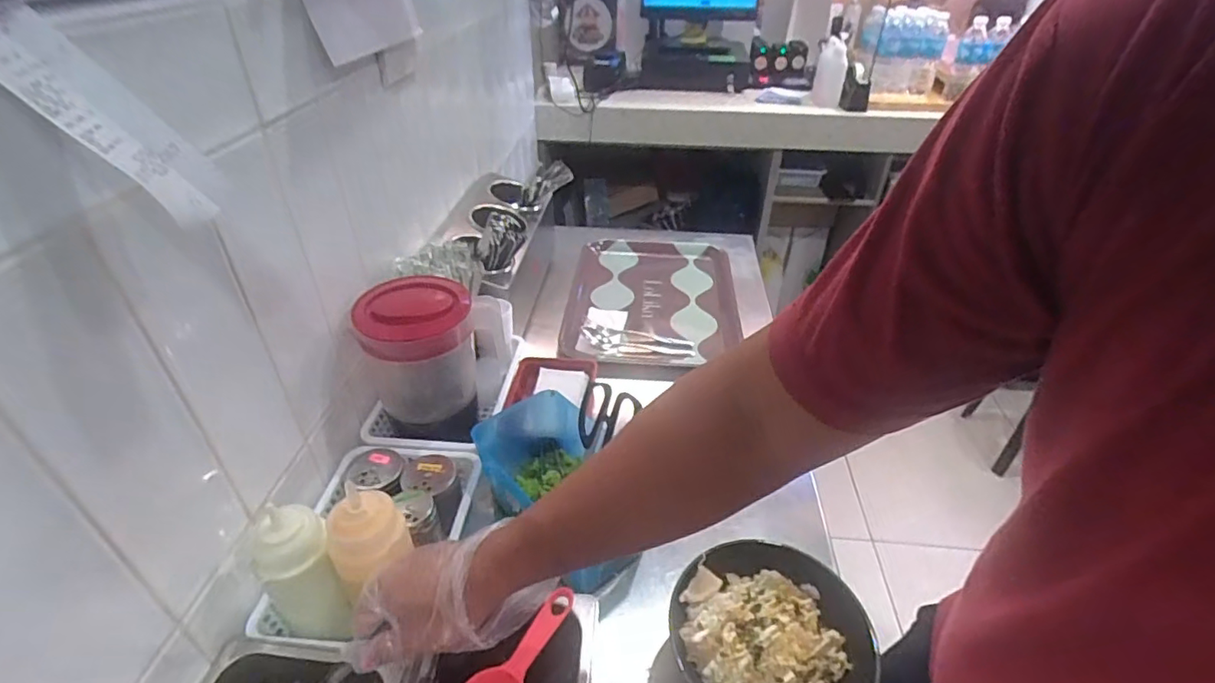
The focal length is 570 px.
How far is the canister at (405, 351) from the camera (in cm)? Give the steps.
Endpoints: (412, 275), (412, 427)
Physical size ~ 19.1 cm
Apparent size = 427 - 275 = 152 px
Depth = focal length * physical size / apparent size = 570 * 19.1 / 152 = 71.6 cm
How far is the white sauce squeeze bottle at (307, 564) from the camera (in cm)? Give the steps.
Endpoints: (276, 506), (318, 640)
Physical size ~ 13.0 cm
Apparent size = sqrt((318 - 276)**2 + (640 - 506)**2) = 140 px
Depth = focal length * physical size / apparent size = 570 * 13.0 / 140 = 52.9 cm
